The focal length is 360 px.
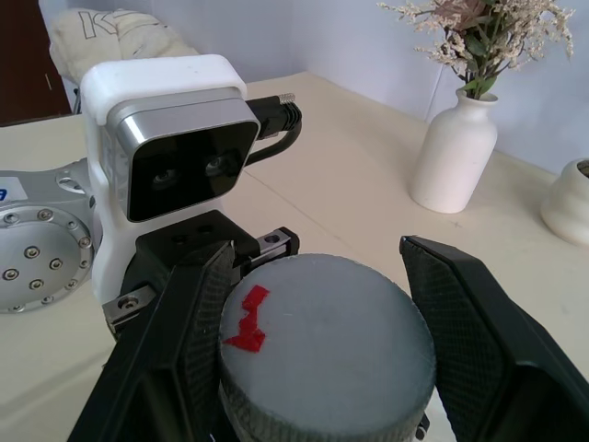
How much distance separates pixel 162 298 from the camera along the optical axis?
0.229ft

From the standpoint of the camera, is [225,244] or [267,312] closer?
[267,312]

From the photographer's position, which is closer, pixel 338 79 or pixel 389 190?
pixel 389 190

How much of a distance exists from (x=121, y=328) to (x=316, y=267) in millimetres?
64

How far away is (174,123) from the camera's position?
0.093 metres

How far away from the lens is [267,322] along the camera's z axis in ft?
0.259

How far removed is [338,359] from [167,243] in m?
0.078

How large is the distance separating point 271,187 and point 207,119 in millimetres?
360

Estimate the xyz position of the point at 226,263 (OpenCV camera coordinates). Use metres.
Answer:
(-0.017, 0.013, 0.098)

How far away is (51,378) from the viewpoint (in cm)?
24.6

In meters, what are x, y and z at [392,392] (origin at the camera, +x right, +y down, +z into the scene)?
(0.019, 0.033, 0.068)

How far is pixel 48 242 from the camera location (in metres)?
0.153

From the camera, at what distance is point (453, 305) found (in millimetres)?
73

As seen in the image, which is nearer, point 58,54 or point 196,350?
point 196,350

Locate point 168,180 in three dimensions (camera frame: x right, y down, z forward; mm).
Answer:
(-35, -11, 105)

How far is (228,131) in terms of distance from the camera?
104 mm

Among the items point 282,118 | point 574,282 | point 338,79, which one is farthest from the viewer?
point 338,79

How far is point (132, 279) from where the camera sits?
0.132m

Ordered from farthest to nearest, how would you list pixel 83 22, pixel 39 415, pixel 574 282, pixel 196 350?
pixel 83 22 > pixel 574 282 > pixel 39 415 > pixel 196 350

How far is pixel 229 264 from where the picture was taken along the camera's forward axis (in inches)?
4.04

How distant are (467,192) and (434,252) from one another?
40.7 cm

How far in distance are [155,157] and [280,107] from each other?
0.061 meters

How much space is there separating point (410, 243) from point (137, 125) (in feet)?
0.253
